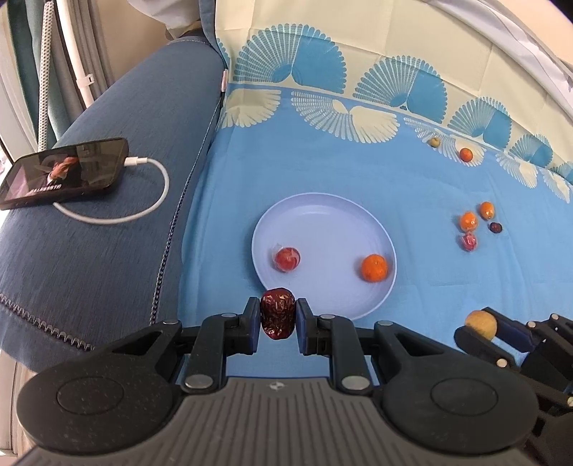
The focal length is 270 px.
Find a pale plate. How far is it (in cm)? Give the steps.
Location: (322, 214)
Edges: (259, 219), (393, 287)
Apparent size = sqrt((393 - 259)^2 + (287 - 219)^2) = 150 px
Actual size: about 20.2 cm
Distance = focal length * actual size / apparent size = 270 * 20.2 / 150 = 36.4 cm
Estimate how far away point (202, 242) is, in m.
0.35
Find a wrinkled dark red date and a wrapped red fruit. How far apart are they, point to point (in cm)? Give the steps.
Wrinkled dark red date: pixel (277, 315), depth: about 13.6 cm
Wrapped red fruit: pixel (287, 258), depth: about 33.3 cm
Gap in the image plane: about 1.9 cm
Depth gap = 33.3 - 13.6 = 19.7 cm
Total distance = sqrt(gap in the image plane^2 + depth gap^2) = sqrt(1.9^2 + 19.7^2) = 19.8 cm
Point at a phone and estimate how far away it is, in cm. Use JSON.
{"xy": [64, 172], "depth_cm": 19.3}
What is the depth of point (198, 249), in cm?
34.6
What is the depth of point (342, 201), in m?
0.40
